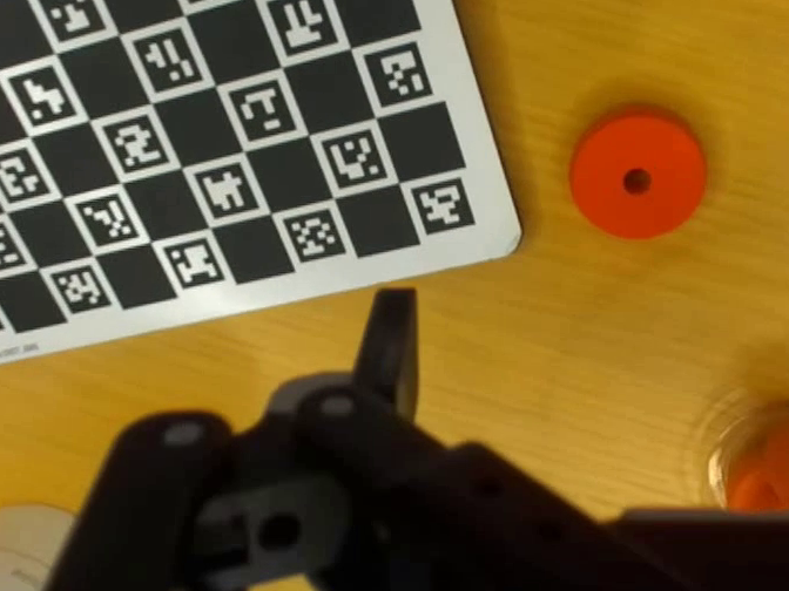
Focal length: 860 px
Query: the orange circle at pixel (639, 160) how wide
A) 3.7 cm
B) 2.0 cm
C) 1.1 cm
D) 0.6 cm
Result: A) 3.7 cm
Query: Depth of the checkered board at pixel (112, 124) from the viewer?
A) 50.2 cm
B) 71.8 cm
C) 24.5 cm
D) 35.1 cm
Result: C) 24.5 cm
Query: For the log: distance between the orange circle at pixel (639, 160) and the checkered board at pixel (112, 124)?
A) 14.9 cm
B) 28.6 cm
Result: A) 14.9 cm
